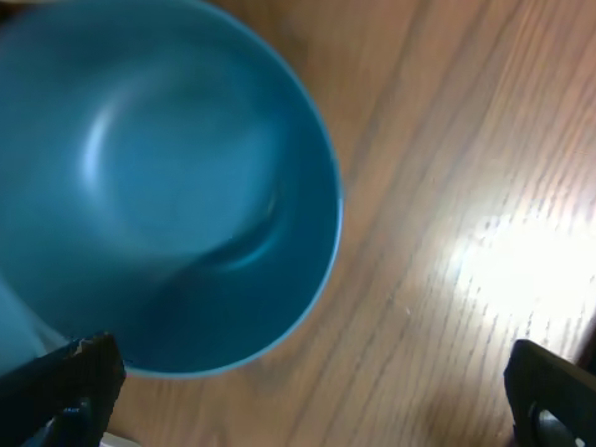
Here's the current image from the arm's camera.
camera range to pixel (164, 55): 20.7 cm.
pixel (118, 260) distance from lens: 23.8 cm.
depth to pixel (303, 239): 21.5 cm.
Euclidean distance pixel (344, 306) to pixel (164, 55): 17.1 cm.
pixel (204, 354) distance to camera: 20.5 cm.
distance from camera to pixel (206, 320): 22.3 cm.
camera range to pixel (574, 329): 23.1 cm.
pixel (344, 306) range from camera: 24.4 cm.
